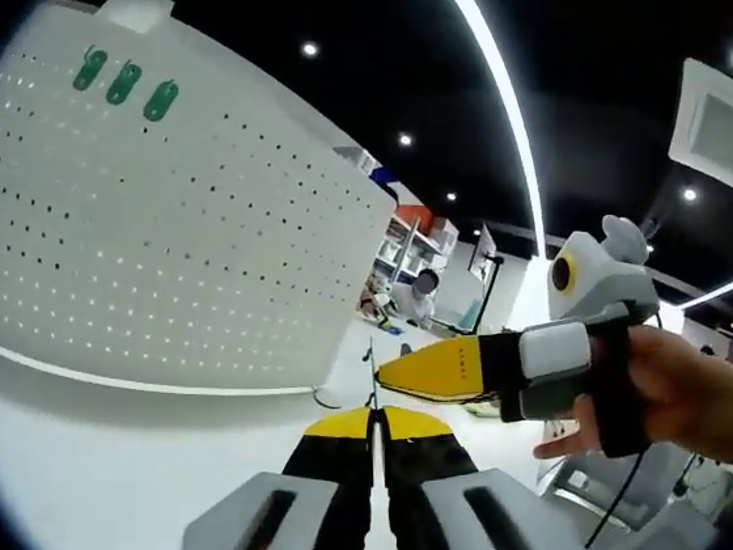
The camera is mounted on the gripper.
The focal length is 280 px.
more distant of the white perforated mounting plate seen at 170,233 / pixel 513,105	Pixel 513,105
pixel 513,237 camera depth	5.052 metres
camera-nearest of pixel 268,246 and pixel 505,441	Pixel 268,246
